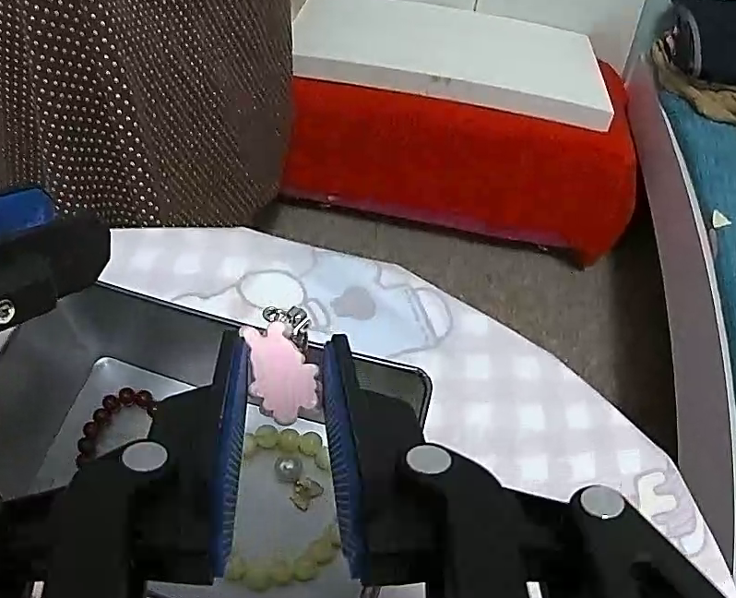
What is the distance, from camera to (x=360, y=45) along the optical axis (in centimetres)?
97.9

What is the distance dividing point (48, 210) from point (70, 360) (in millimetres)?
104

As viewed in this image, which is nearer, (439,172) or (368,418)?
(368,418)

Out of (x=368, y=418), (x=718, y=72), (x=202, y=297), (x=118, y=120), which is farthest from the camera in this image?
(x=718, y=72)

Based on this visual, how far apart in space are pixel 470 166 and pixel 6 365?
0.946 metres

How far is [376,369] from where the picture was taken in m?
0.183

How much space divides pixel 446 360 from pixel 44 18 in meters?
0.476

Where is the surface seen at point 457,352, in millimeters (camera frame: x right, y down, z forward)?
(42, 26, 264)

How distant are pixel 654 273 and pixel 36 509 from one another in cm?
133.9

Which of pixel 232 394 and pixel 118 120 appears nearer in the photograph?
pixel 232 394

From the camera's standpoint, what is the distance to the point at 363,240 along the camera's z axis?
1.193m

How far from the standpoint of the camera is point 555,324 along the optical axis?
1.121 metres

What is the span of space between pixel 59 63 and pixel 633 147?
95.4 cm

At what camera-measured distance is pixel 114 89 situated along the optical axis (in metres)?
0.495

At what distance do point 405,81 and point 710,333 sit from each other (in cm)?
65.4

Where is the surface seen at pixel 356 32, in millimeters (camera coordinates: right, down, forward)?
(-12, -505, 1008)

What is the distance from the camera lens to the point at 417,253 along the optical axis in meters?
1.191

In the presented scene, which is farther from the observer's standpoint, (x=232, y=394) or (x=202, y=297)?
(x=202, y=297)

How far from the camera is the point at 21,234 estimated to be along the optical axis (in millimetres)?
101

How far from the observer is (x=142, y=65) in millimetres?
532

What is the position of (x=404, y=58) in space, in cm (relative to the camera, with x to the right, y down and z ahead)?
(7.4, -42.8, 96.3)

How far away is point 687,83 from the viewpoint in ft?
2.897

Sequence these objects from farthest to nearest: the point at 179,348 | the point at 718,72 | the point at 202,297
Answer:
the point at 718,72
the point at 202,297
the point at 179,348
